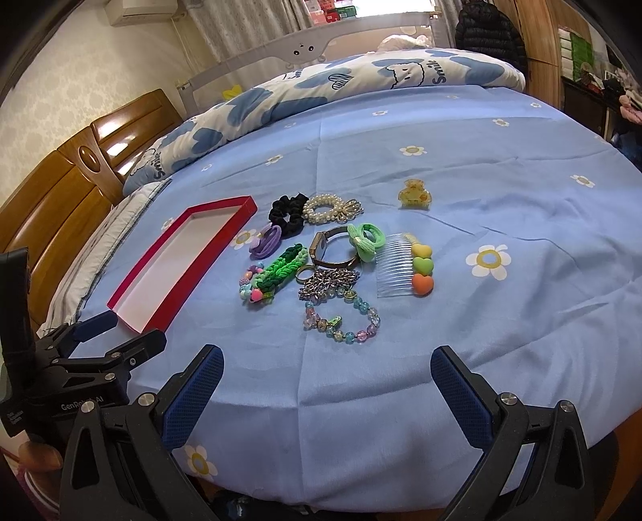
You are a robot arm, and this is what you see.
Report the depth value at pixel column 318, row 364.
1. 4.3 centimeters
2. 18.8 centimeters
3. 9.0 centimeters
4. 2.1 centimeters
2
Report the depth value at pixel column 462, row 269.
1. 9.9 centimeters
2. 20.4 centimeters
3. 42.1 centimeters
2
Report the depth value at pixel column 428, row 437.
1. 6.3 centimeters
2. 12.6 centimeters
2
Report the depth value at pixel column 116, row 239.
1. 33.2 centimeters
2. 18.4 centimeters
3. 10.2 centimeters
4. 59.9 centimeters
4
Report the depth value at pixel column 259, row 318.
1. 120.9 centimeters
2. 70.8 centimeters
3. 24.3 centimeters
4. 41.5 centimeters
3
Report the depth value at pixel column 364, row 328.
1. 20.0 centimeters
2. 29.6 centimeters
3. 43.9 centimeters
1
